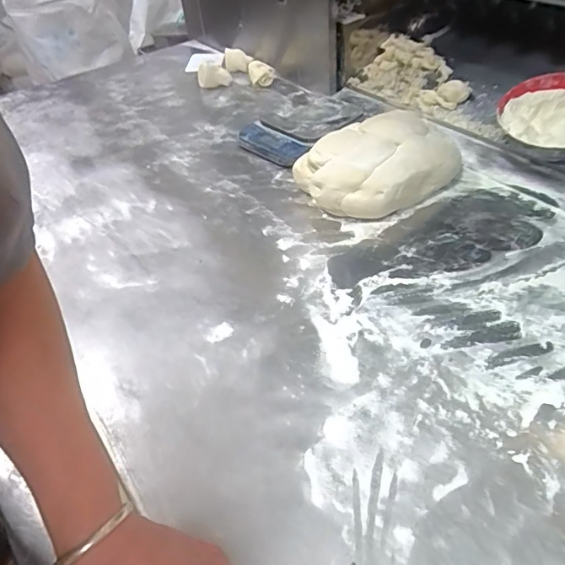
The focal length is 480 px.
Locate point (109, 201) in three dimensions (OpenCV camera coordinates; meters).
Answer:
(-0.277, -0.129, 0.766)

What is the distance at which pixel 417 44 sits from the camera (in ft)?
3.058

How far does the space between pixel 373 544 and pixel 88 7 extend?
1894mm

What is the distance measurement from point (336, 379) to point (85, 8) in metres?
1.751

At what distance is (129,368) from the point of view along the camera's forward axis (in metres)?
0.521

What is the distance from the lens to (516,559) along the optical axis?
361 mm

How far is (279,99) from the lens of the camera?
998mm

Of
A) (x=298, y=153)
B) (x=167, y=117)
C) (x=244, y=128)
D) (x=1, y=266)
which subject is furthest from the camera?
(x=167, y=117)

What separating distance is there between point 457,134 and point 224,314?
1.724 feet

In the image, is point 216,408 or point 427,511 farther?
point 216,408

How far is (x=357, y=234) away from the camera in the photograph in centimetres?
65.7

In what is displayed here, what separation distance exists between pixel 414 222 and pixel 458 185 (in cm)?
11.2

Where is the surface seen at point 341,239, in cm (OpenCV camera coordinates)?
(8.1, -5.9, 65.1)

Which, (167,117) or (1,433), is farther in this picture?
(167,117)

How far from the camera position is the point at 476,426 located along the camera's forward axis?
0.441 meters

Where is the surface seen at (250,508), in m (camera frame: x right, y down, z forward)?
(-0.027, 0.192, 0.408)

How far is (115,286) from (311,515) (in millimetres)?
377

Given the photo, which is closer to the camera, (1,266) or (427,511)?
(1,266)

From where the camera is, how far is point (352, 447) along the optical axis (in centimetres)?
43.7

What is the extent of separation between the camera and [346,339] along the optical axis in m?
0.525

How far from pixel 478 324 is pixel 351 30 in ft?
2.488

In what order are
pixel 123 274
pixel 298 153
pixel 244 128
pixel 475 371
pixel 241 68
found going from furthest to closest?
pixel 241 68 > pixel 244 128 > pixel 298 153 > pixel 123 274 > pixel 475 371

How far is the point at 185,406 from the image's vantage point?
0.484 metres
